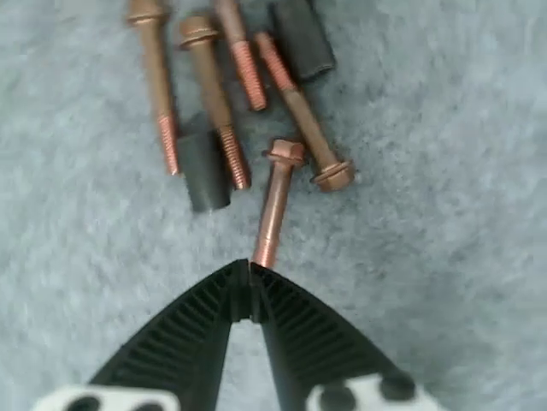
Measured from the camera, pixel (348, 29) is 16.7 centimetres away.
The copper bolt near (275, 201) appears at a camera distance of 17.0 centimetres.
Seen from the camera, pixel (26, 312) lies at a depth of 20.6 centimetres.
The segment joining pixel (534, 155) and the copper bolt near (275, 201) has a length of 11.5 centimetres.
Comparing pixel (295, 378) and pixel (534, 155), the more distant object is pixel (534, 155).
Pixel (528, 115) is at a depth of 16.6 centimetres.
The camera is separated from pixel (351, 32) by 16.7 centimetres.
The camera sees pixel (26, 109) at a depth of 18.6 centimetres.
